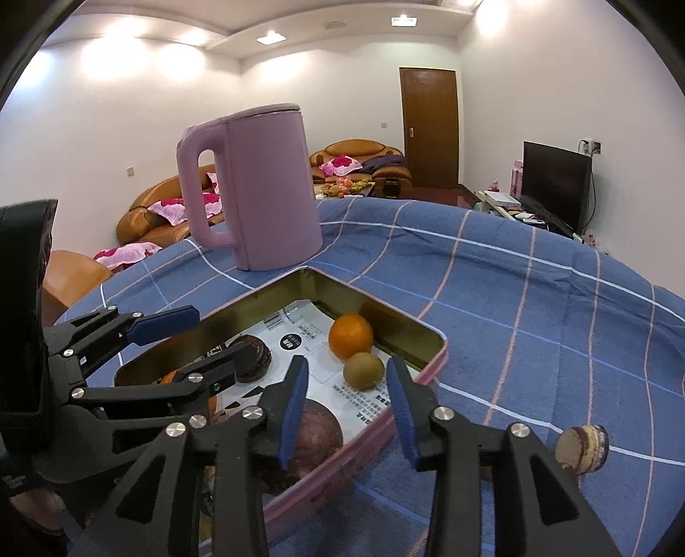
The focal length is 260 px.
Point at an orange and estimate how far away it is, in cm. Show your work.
Position in the image: (350, 335)
Opposite edges: (328, 343), (371, 328)
Size in pixels = sqrt((371 - 328)^2 + (343 - 328)^2) = 46 px
Real size: about 3.4 cm
Depth = focal length * real size / size in pixels = 260 * 3.4 / 46 = 19.2 cm
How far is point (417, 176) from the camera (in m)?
3.87
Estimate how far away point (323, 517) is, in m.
0.10
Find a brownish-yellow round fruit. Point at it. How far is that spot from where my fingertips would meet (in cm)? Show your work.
Where the fingertips would meet: at (347, 367), depth: about 12.9 cm
Brownish-yellow round fruit: at (364, 370), depth: about 16.6 cm
Ahead = object depth - fingertip depth = 16.6 - 12.9 = 3.7 cm
Right of the fingertips: about 1.1 cm
Down from the fingertips: about 1.3 cm
Total distance = sqrt(ahead^2 + right^2 + down^2) = sqrt(3.7^2 + 1.1^2 + 1.3^2) = 4.1 cm
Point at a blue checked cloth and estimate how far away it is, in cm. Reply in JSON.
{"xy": [560, 337], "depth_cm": 18.8}
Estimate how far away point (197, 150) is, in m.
0.23
